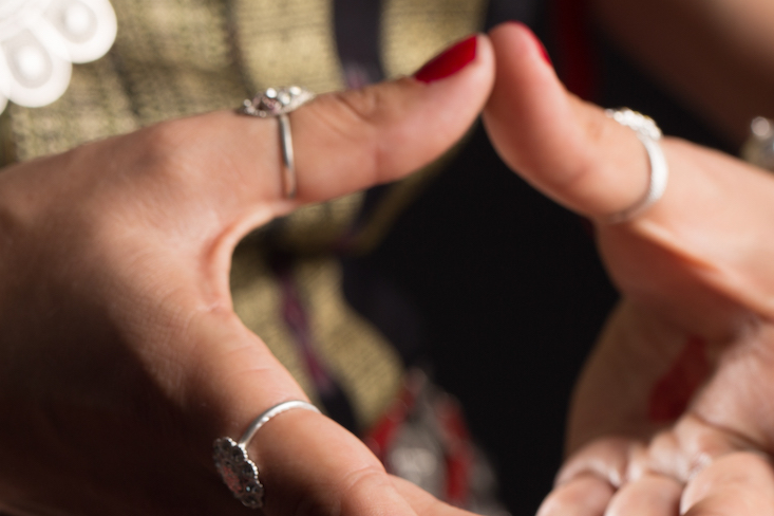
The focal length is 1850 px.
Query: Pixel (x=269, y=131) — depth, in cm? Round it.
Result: 31 cm
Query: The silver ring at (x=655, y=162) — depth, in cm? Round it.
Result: 33 cm
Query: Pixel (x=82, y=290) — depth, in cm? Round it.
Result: 30 cm
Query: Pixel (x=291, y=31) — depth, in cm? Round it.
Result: 41 cm
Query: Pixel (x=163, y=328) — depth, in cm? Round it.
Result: 29 cm
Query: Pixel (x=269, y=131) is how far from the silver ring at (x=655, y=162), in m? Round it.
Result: 0.07 m
